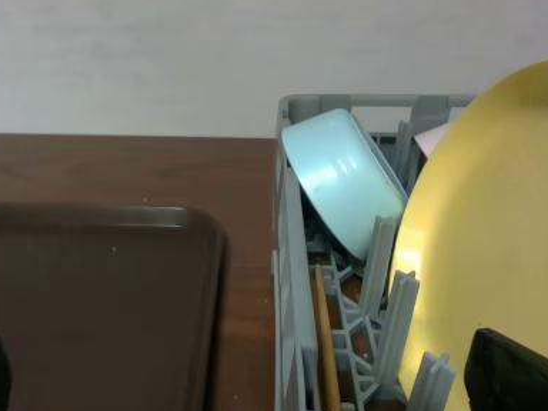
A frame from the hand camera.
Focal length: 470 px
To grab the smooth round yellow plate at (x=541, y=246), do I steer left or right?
right
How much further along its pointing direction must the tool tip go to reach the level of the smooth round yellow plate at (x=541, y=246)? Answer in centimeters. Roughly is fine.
about 13 centimeters
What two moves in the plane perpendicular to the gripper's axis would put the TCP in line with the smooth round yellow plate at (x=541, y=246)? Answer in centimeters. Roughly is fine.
right 15 centimeters, down 4 centimeters
